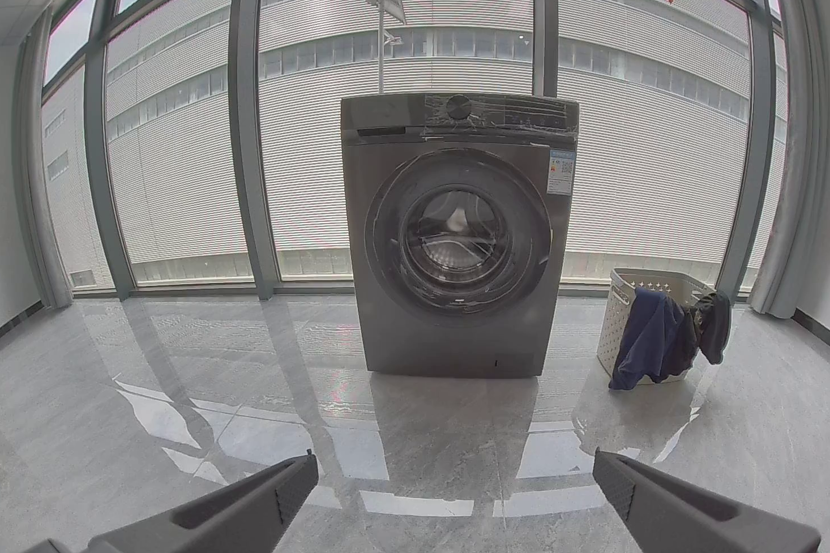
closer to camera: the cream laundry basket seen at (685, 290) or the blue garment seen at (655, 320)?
the blue garment
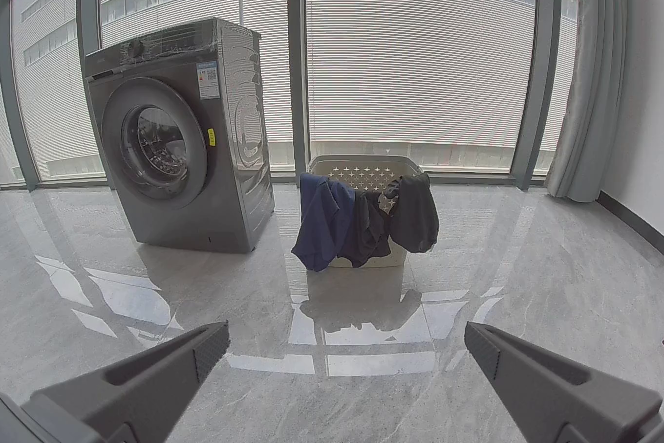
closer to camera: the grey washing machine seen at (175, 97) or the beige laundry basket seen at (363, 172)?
the grey washing machine
